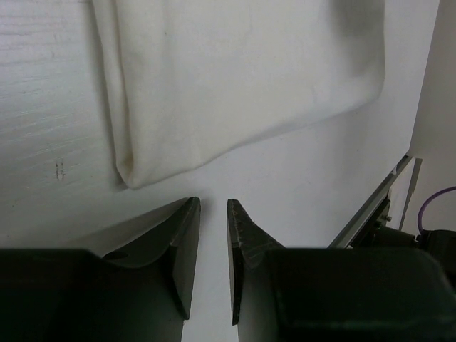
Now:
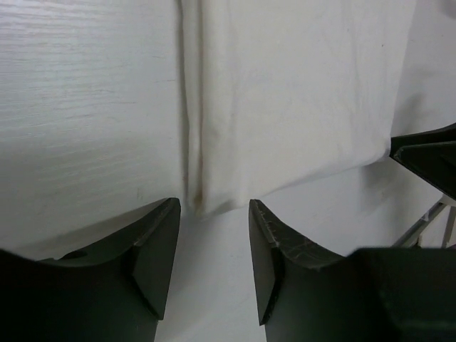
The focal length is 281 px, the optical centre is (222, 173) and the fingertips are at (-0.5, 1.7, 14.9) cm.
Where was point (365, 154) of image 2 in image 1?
[348, 98]
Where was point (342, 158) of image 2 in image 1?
[318, 105]
